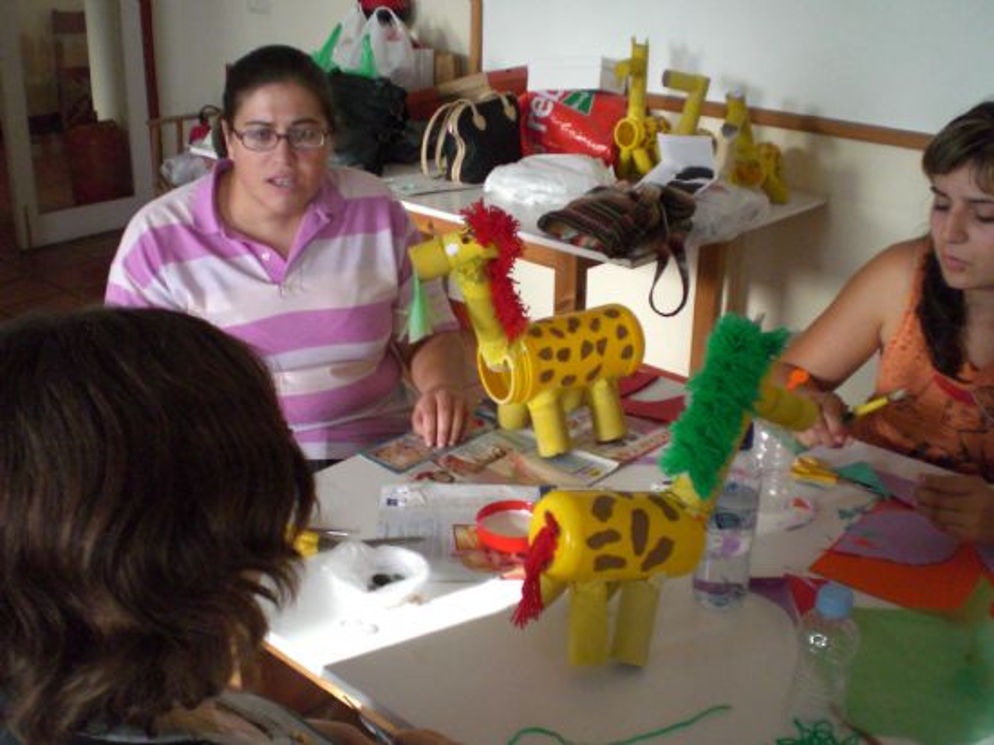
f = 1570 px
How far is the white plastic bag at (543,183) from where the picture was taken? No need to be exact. 353 cm.
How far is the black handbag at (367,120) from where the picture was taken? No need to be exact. 394 cm.
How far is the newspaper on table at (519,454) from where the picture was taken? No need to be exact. 248 cm.
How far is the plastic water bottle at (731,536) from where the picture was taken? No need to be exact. 219 cm.
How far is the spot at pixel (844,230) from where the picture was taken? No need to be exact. 371 cm.
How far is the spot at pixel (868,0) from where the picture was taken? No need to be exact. 350 cm.
